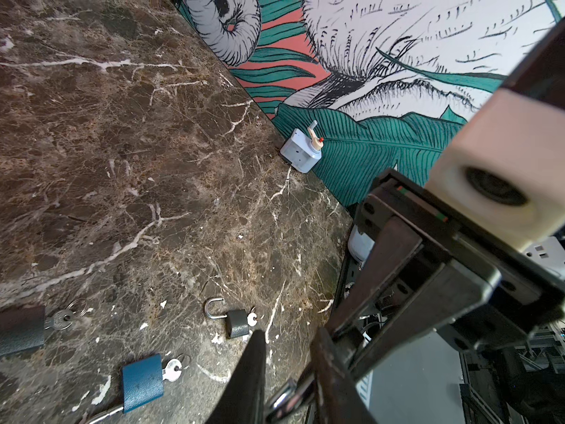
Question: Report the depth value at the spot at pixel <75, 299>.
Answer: 24.4 centimeters

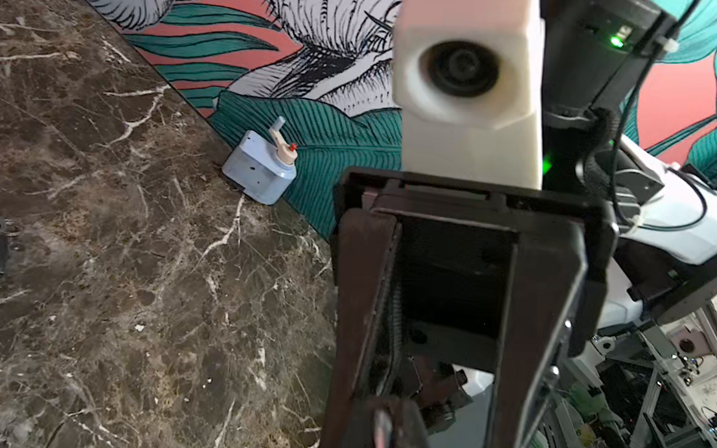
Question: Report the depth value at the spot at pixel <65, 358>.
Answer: 35.7 centimeters

